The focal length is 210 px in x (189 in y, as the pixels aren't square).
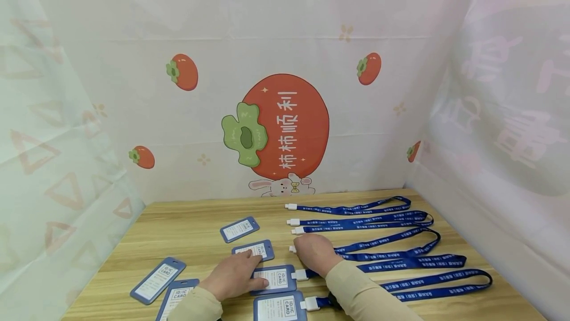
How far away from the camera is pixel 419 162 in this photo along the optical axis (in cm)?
77.4

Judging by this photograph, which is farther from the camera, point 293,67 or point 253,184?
point 253,184

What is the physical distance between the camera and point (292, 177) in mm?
757

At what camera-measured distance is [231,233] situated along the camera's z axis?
0.634 metres

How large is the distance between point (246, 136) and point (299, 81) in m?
0.241

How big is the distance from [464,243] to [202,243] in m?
0.751

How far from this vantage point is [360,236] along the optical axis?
619mm

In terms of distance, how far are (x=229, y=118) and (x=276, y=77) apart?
0.189m

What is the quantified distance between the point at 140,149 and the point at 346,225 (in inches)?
27.17

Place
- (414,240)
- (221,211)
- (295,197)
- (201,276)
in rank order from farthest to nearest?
(295,197), (221,211), (414,240), (201,276)

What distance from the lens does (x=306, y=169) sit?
0.742 meters

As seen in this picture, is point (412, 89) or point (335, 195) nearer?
point (412, 89)

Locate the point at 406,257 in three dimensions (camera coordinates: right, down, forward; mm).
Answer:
(309, 288, 558)

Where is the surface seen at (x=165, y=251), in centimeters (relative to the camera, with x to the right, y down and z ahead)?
(-34.5, 27.9, 58.0)

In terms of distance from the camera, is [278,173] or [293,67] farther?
[278,173]

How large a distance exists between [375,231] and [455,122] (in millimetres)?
436

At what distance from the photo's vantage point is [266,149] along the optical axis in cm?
68.9

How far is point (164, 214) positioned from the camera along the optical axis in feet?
2.320

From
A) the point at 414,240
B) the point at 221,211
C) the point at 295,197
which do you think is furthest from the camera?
the point at 295,197

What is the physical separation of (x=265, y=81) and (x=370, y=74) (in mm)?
309

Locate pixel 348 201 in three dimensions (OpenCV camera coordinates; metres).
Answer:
(0.211, 0.168, 0.764)

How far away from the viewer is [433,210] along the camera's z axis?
27.51 inches

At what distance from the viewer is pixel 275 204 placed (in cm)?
74.8
